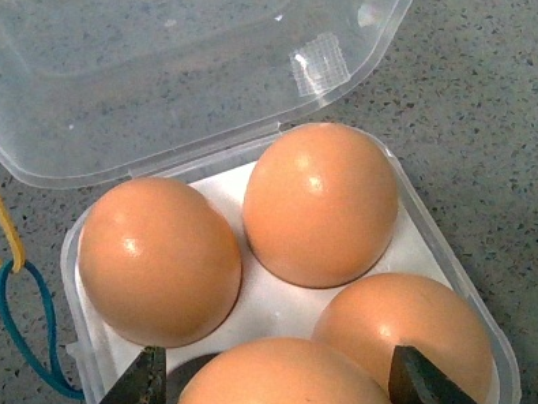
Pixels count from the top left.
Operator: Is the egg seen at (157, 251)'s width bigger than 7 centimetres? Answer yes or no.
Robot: No.
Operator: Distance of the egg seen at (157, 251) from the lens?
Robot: 12.7 centimetres.
